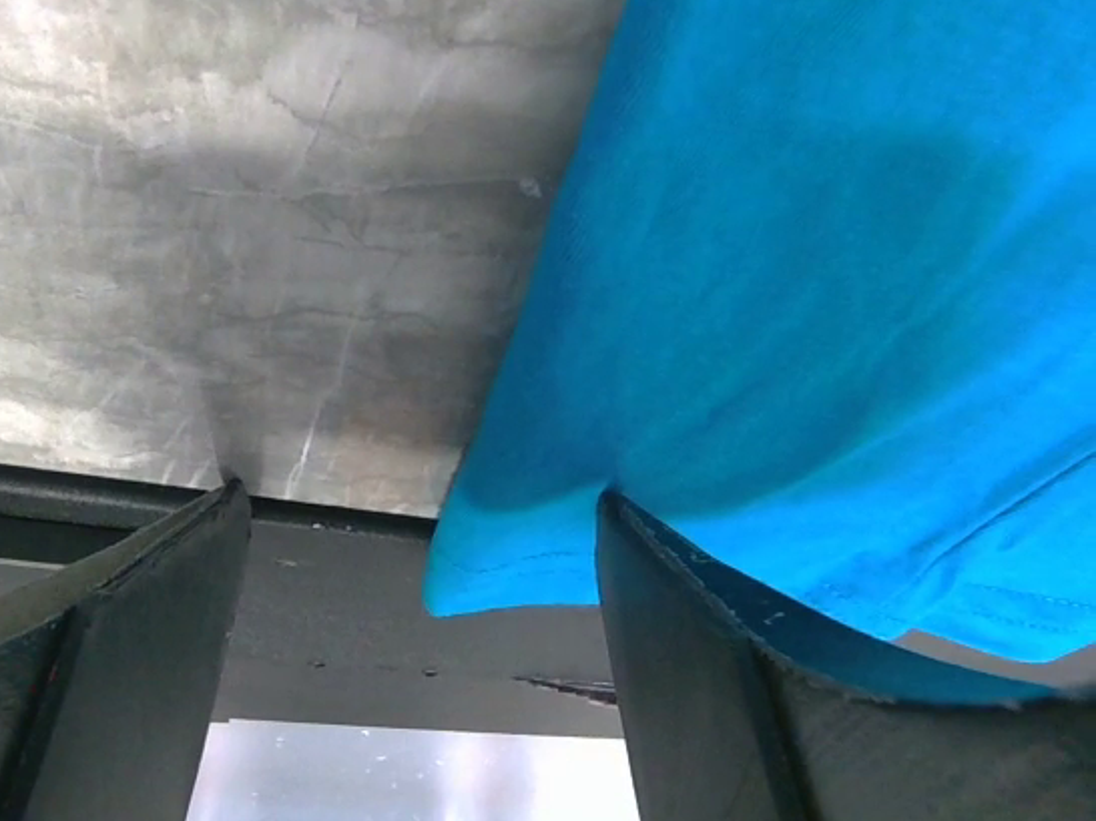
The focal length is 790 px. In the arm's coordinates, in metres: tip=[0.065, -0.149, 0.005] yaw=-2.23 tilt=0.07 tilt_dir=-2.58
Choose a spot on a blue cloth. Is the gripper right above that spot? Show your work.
Blue cloth: at (807, 326)
Going straight down, the gripper lands at: (419, 493)
Gap right in the image ~ 0.057 m
Gap up in the image ~ 0.049 m
Image right, in the arm's axes = (cos(yaw), sin(yaw)) = (cos(-2.23), sin(-2.23)) = (-0.612, -0.790)
Image up, in the arm's axes = (-sin(yaw), cos(yaw)) = (0.790, -0.612)
Move = gap right * image right + gap up * image up = 0.057 * (-0.612, -0.790) + 0.049 * (0.790, -0.612) = (0.004, -0.075) m
Goal = tip + move = (0.065, -0.149) + (0.004, -0.075) = (0.069, -0.224) m
Distance to move = sqrt(0.004**2 + (-0.075)**2) = 0.075 m
Lined up (within 0.02 m)? 0.075 >= 0.02, so no
